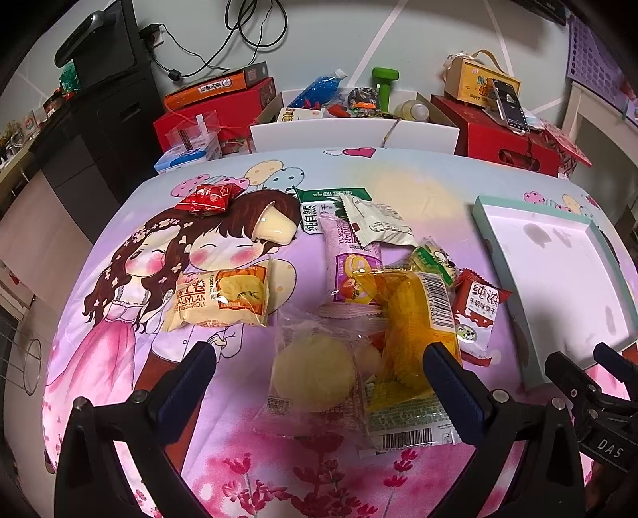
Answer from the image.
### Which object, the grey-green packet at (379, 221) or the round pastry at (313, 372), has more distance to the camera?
grey-green packet

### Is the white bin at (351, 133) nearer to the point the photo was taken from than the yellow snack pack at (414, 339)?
nope

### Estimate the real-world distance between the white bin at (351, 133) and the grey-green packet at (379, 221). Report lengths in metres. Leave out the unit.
0.291

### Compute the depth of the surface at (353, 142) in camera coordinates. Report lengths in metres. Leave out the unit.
0.411

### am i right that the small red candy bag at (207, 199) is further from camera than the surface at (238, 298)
yep

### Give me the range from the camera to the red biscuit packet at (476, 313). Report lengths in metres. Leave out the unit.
0.170

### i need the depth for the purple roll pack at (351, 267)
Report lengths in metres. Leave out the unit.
0.191

